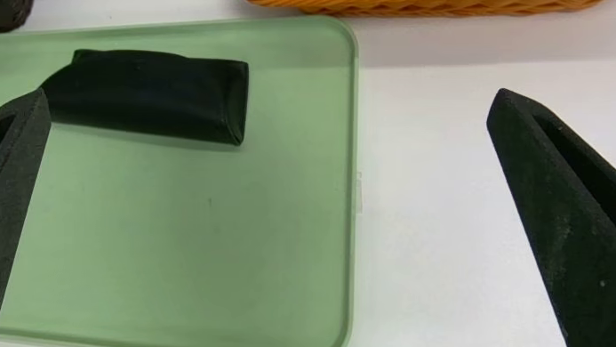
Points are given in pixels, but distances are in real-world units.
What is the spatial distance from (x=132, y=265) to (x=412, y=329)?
20.5 cm

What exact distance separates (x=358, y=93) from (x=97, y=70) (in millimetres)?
208

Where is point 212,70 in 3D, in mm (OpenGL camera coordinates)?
(-76, 80, -443)

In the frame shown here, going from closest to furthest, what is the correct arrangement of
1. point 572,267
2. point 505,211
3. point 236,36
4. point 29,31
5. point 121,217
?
point 572,267 → point 505,211 → point 121,217 → point 236,36 → point 29,31

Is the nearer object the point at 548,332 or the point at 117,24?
the point at 548,332

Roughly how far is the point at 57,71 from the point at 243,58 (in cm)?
15.6

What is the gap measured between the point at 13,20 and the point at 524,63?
1.443 feet

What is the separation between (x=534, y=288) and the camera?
0.398 m

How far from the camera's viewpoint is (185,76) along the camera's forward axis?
1.423ft

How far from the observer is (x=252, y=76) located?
1.533 ft

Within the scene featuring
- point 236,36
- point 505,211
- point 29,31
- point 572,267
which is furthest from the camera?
point 29,31

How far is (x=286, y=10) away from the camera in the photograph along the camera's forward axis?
485 millimetres

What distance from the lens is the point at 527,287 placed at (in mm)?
398

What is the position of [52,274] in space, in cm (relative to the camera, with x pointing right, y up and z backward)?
(-20.1, -8.1, -43.6)

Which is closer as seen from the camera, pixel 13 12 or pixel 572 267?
pixel 572 267

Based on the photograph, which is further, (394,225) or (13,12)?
(13,12)

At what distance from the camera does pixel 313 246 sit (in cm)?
42.0

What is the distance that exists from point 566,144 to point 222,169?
35.6cm

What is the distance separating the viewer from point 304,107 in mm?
453

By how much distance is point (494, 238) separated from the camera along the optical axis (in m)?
0.410

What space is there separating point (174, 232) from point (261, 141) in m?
0.097

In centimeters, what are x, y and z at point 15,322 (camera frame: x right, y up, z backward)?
(-22.8, -11.7, -42.8)

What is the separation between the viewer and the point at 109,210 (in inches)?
17.59
